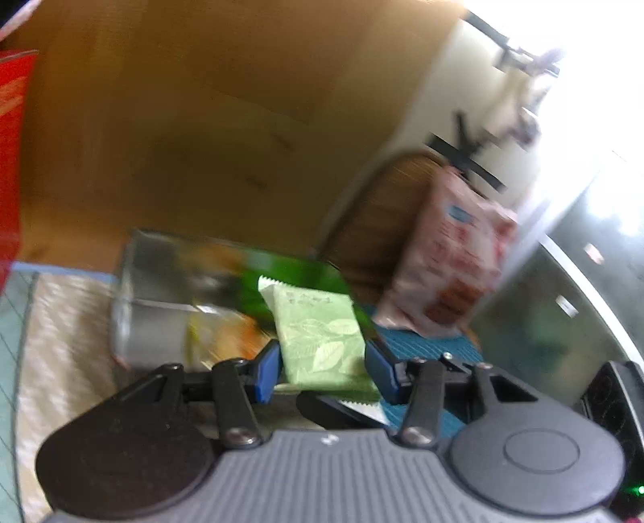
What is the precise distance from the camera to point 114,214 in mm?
245

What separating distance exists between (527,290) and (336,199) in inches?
17.63

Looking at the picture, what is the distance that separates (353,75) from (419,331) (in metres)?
0.345

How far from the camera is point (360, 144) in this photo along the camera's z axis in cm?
28.3

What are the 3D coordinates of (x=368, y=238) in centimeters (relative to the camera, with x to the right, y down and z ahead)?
(5.0, -4.8, 38.9)

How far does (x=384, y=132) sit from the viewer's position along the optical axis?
0.908ft

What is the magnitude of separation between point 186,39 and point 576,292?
2.228 feet

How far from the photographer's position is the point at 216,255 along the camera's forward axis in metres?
0.236

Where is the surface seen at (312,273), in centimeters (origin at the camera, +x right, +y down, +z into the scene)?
(-1.7, -0.1, 29.8)

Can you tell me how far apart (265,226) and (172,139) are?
0.146 meters

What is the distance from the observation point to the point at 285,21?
0.178 m

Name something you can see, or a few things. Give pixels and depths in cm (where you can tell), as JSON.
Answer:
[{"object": "pink snack bag", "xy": [451, 258], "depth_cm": 37.0}, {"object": "darker green bag", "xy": [294, 274], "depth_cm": 28.7}, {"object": "brown woven basket", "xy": [378, 225], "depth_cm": 37.8}, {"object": "pale cloth", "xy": [60, 354]}]

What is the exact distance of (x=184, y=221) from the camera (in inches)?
11.32

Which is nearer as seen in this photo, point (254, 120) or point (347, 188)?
point (254, 120)

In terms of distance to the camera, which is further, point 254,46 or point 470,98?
point 470,98

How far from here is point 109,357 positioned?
18.0 centimetres

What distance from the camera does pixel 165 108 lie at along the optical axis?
20.4 centimetres

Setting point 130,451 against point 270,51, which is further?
point 270,51
